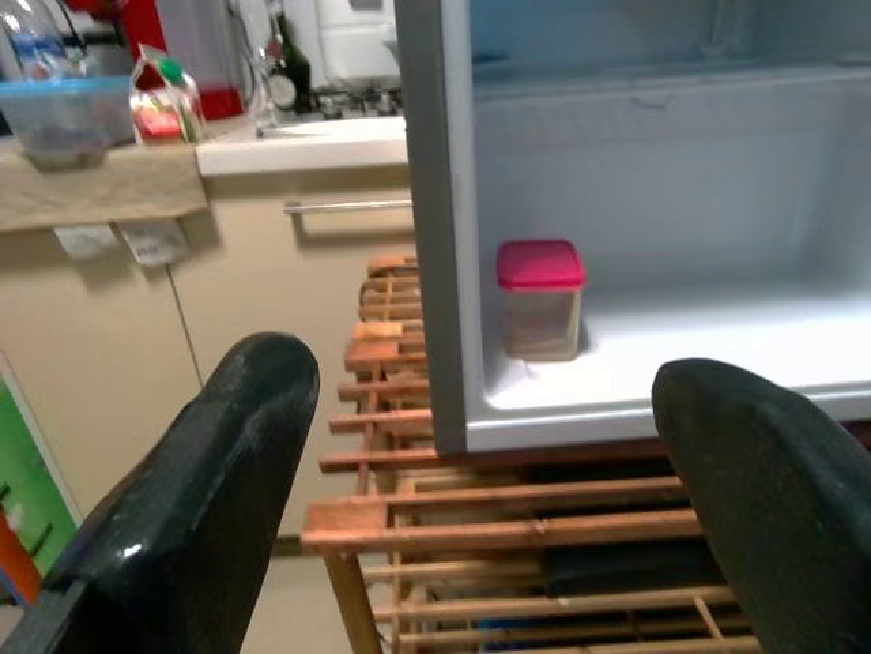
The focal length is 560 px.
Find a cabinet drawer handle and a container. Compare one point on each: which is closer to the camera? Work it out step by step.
Cabinet drawer handle: pixel (334, 207), depth ~ 70.8 cm
Container: pixel (542, 273), depth ~ 39.8 cm
Comparison: 39.8 < 70.8
Closer: container
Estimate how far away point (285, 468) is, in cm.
8.5
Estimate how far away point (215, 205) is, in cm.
71.2
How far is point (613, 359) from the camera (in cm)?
41.4
